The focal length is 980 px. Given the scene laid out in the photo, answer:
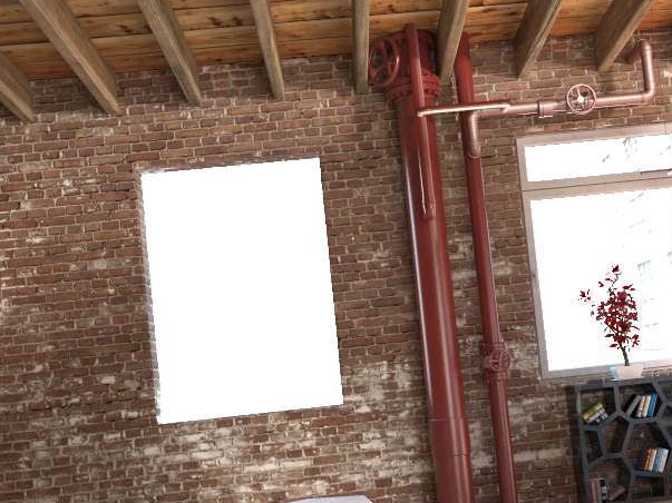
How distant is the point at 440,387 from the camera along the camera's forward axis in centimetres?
656

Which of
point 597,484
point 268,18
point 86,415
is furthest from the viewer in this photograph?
point 86,415

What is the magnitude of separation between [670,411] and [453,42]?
2.99 m

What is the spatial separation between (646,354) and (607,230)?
95cm

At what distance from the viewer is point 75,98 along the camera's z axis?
7172 millimetres

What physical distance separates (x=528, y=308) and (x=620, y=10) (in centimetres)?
210

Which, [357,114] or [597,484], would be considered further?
[357,114]

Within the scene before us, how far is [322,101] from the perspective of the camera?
7136 millimetres

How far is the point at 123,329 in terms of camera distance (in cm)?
695

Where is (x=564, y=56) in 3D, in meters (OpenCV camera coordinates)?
(1.66, -1.42, 7.15)

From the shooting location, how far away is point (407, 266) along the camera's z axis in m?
6.98

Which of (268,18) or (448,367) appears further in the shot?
(448,367)

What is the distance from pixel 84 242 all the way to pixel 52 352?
0.79m

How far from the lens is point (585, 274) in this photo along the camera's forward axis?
704cm

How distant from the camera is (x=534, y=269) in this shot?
277 inches

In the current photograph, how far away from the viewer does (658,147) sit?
7.15 metres

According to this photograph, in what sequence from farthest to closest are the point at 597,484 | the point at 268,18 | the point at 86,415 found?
1. the point at 86,415
2. the point at 597,484
3. the point at 268,18

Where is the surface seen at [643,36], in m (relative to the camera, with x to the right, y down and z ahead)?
(2.24, -1.58, 7.16)

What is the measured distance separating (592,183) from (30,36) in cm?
392

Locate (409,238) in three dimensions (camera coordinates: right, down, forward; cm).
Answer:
(53, -9, 701)

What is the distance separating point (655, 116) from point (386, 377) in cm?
273

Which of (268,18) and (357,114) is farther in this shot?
(357,114)

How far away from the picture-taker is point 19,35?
21.1 ft
